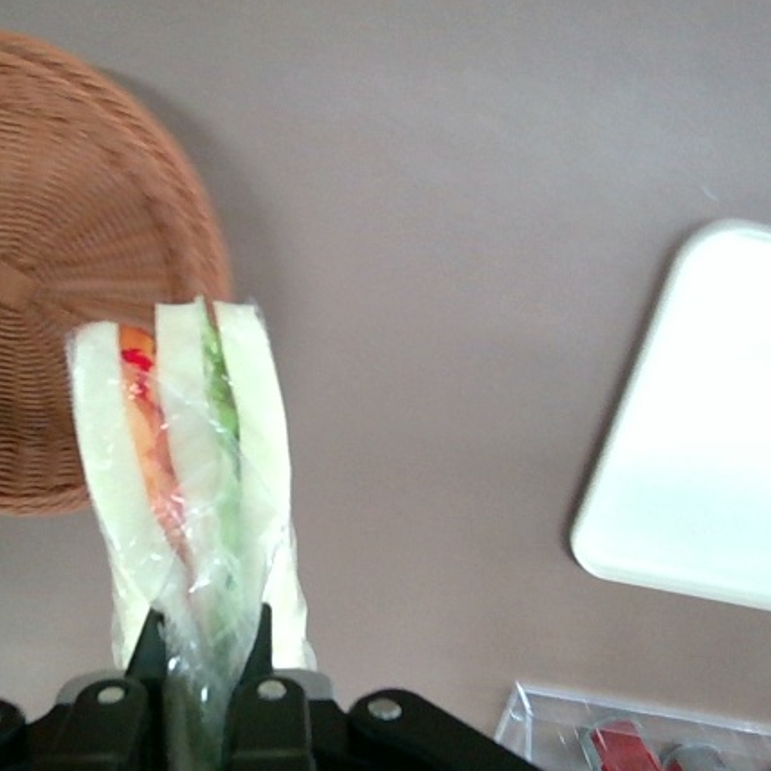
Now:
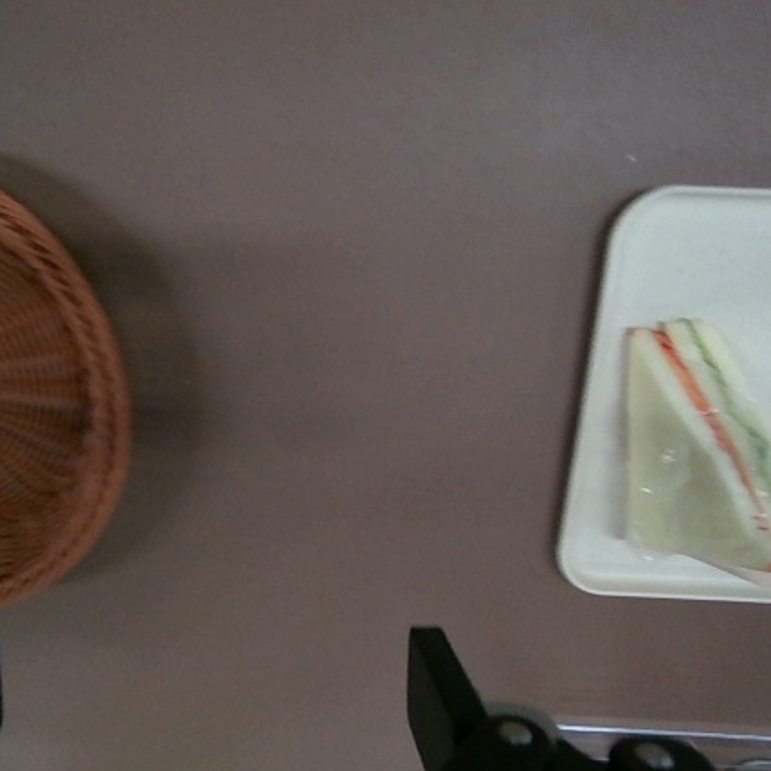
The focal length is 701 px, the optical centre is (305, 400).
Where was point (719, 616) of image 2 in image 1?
[694, 611]
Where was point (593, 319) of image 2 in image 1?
[645, 331]
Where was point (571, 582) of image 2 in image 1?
[577, 565]
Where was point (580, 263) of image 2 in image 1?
[645, 279]
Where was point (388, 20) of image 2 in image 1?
[525, 27]
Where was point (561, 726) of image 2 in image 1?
[537, 692]
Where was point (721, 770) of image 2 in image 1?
[659, 744]
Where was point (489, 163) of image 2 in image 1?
[585, 174]
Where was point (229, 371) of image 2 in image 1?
[310, 325]
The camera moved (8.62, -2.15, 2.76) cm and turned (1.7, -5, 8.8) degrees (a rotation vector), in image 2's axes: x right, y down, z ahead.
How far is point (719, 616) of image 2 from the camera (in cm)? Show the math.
Match in image 1: (694, 611)
Lens distortion: small
Without the rotation = (694, 611) rotated by (-1.7, 5, -8.8) degrees = (814, 575)
Shift in x = 814 − 719 = 95 px
Pixels from centre = 814 − 305 = 509 px
Depth = (focal length × move right − pixels from centre × move ahead) ÷ shift = (701 × 8.62 − 509 × 2.76) ÷ 95 = (6042.62 − 1404.84) ÷ 95 = 4637.78 ÷ 95 = 48.8 cm
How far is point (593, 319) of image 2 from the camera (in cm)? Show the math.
Match in image 1: (645, 331)
Lens distortion: small
Without the rotation = (645, 331) rotated by (-1.7, 5, -8.8) degrees = (709, 291)
Shift in x = 709 − 593 = 116 px
Pixels from centre = 709 − 305 = 404 px
Depth = (focal length × move right − pixels from centre × move ahead) ÷ shift = (701 × 8.62 − 404 × 2.76) ÷ 116 = (6042.62 − 1115.04) ÷ 116 = 4927.58 ÷ 116 = 42.5 cm
